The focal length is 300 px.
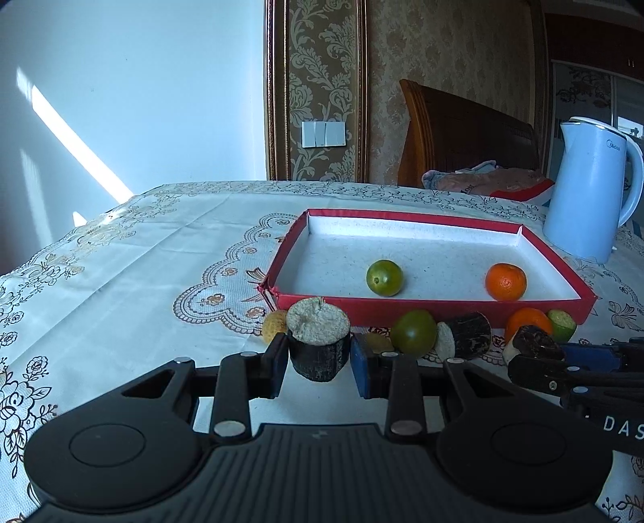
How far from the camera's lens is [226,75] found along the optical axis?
753 millimetres

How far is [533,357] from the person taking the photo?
0.451 feet

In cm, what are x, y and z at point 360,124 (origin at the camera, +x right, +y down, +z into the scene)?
(15.7, -53.5, 103.1)

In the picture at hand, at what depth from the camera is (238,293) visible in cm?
28.2

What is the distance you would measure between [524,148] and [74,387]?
2655 millimetres

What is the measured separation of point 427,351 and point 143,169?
90.0 centimetres

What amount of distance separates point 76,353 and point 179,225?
0.951ft

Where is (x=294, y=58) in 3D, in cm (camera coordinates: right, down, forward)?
(-7.5, -66.8, 79.3)

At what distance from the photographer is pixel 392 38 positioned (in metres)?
0.990

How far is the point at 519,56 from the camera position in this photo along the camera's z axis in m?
1.579

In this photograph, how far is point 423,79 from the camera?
3.839 feet

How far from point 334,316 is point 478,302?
0.135 metres

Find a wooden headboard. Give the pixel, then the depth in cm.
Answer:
(463, 137), 130.4 cm

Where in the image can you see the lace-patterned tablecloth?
(141,262)

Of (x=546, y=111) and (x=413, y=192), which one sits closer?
(x=413, y=192)

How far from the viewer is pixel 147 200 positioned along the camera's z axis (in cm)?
59.4

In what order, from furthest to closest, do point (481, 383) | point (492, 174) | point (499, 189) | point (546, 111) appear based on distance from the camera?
point (546, 111) → point (492, 174) → point (499, 189) → point (481, 383)

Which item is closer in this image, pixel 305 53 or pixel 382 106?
pixel 305 53

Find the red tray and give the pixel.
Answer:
(403, 309)

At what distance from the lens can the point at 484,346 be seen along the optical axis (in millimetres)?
187
